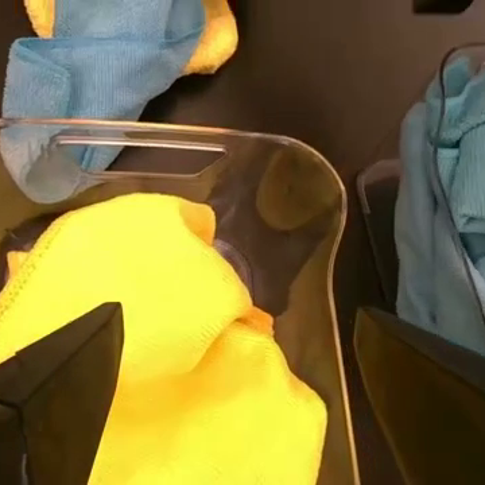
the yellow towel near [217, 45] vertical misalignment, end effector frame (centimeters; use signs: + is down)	-8.0
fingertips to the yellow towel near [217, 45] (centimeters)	26.2
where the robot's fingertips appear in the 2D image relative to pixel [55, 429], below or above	above
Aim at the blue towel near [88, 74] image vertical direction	up
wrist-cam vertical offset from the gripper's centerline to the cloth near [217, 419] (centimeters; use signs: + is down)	7.7
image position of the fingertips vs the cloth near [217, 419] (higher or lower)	higher
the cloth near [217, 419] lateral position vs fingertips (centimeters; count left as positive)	0.4
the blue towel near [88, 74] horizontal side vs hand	left
